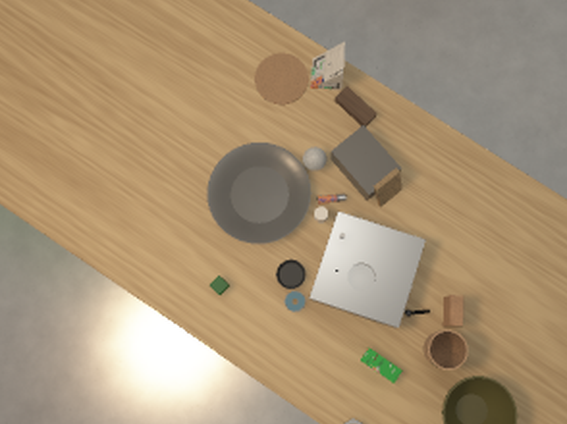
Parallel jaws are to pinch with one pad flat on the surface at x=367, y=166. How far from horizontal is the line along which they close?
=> 90°
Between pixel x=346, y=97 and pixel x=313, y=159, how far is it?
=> 13.5 cm
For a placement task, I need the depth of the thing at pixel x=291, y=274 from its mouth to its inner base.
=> 0.9 cm
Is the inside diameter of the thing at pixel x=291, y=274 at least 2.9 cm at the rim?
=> yes
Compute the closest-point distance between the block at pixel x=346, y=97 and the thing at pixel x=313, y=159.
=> 8.7 cm
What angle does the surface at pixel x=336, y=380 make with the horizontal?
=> 0°
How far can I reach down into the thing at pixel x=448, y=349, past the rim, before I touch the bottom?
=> 8.2 cm
